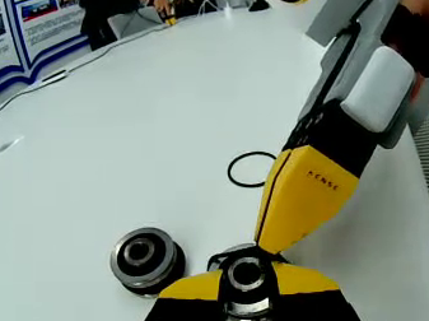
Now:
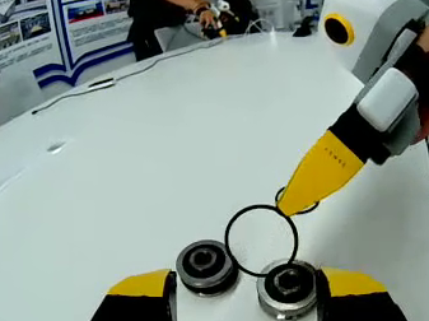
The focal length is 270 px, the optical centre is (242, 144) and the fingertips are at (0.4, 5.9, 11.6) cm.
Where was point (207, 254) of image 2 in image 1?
[144, 246]
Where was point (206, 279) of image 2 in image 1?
[144, 277]
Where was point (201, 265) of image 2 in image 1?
[138, 260]
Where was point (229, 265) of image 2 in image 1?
[170, 259]
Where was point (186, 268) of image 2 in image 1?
[120, 264]
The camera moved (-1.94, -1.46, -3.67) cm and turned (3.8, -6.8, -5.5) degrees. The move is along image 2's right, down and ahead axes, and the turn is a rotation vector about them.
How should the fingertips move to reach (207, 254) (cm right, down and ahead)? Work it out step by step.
Match in image 1: (144, 246)
Lens distortion: too large to triangulate
Depth ≈ 17.9 cm
Right of the camera ≈ -2.4 cm
Down from the camera ≈ 7.8 cm
From the fingertips = (right, down, depth) − fingertips = (-2.4, 7.8, 17.9) − (0.4, 5.9, 11.6) = (-2.8, 1.9, 6.3) cm
Would the fingertips close on that exact spot? no
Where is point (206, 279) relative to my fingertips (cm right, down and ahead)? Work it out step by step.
Match in image 1: (144, 277)
Lens distortion: too large to triangulate
Depth ≈ 16.2 cm
Right of the camera ≈ -2.3 cm
Down from the camera ≈ 8.9 cm
From the fingertips = (right, down, depth) − fingertips = (-2.3, 8.9, 16.2) − (0.4, 5.9, 11.6) = (-2.7, 3.0, 4.6) cm
Would the fingertips close on that exact spot? no
